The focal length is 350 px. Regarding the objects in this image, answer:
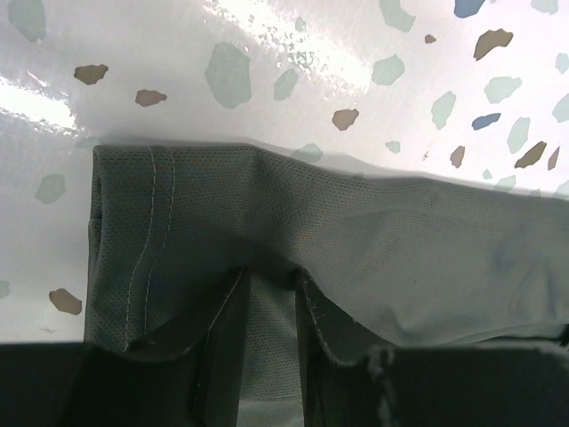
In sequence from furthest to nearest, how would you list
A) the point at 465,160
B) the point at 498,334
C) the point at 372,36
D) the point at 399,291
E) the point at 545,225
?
1. the point at 498,334
2. the point at 545,225
3. the point at 399,291
4. the point at 465,160
5. the point at 372,36

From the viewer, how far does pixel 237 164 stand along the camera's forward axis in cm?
12.5

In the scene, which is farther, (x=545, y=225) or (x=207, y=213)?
(x=545, y=225)

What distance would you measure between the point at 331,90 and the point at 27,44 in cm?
9.1

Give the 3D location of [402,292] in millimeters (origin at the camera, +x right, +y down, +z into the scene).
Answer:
(62, 42, 190)

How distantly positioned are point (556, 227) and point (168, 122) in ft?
0.795

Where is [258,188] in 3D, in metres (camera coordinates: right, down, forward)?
(-0.012, -0.011, 0.135)

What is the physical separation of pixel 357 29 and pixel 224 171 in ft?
0.221

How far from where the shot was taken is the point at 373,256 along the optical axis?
171mm

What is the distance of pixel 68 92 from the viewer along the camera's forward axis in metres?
0.098

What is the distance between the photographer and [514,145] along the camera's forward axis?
174 millimetres

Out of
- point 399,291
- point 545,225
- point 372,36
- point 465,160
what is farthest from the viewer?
point 545,225

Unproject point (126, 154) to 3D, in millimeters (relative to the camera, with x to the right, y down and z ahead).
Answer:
(-51, -19, 107)

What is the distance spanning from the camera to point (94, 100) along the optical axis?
0.101 meters

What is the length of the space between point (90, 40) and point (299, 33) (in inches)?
2.44

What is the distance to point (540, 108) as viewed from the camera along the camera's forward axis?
0.168 meters

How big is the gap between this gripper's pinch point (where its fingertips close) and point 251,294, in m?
0.015

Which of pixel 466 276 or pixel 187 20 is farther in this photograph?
pixel 466 276

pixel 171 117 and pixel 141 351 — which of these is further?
pixel 171 117

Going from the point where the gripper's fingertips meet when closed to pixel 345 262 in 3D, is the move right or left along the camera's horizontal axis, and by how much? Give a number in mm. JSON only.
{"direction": "right", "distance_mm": 34}

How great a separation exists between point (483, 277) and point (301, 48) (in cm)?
18.1

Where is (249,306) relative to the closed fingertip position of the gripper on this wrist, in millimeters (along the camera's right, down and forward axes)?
(-9, 14, 1)

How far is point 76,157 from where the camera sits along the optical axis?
107 millimetres

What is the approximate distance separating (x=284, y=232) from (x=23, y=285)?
0.097 metres

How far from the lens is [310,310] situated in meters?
0.095

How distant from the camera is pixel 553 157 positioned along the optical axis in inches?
7.45

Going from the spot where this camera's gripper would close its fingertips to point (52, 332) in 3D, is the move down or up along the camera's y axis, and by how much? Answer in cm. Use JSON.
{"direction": "down", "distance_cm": 2.0}
